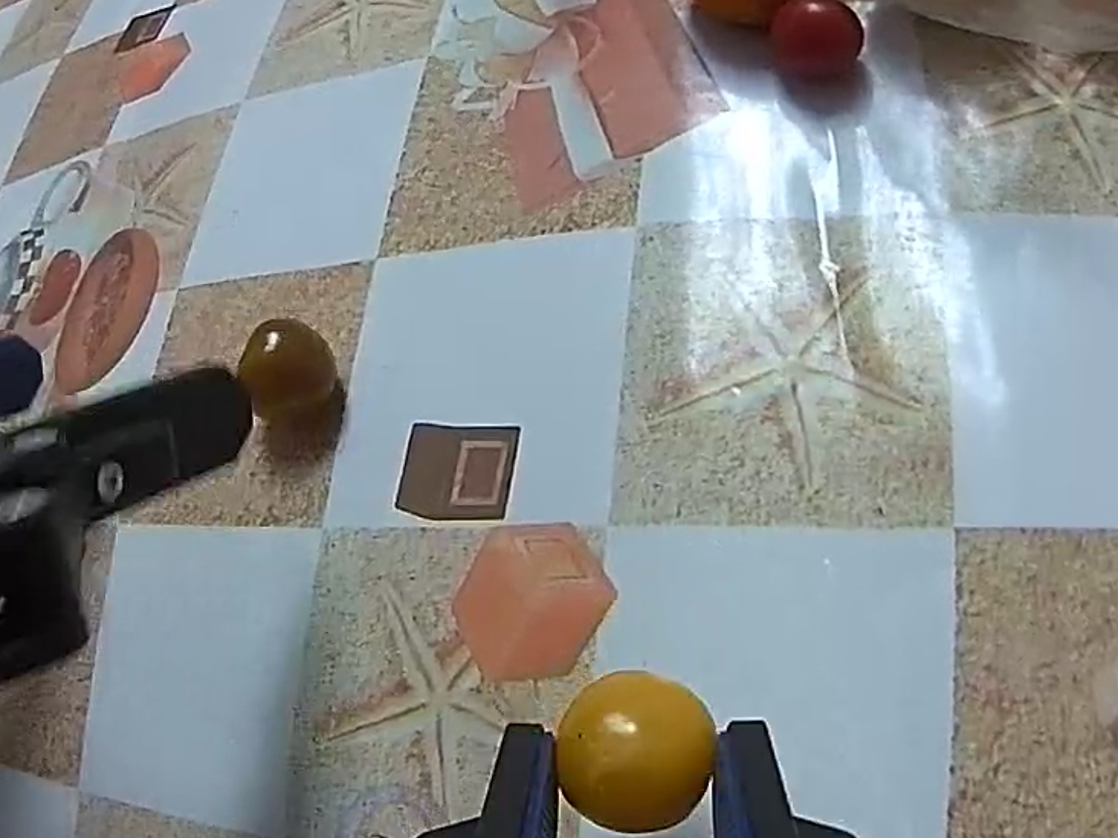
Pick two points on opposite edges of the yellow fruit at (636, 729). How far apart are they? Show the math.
Physical size ≈ 2.1 cm
Edge pixels: (636, 670), (636, 835)
Size in pixels = 835 - 670 = 165 px
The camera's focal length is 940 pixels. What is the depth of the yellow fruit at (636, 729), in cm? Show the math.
Distance from the camera = focal length · physical size / size in pixels = 940 · 2.1 / 165 = 12.0 cm
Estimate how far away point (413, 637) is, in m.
0.178
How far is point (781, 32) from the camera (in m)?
0.183
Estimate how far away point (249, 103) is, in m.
0.244
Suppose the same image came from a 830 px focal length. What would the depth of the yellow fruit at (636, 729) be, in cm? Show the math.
Distance from the camera = focal length · physical size / size in pixels = 830 · 2.1 / 165 = 10.6 cm
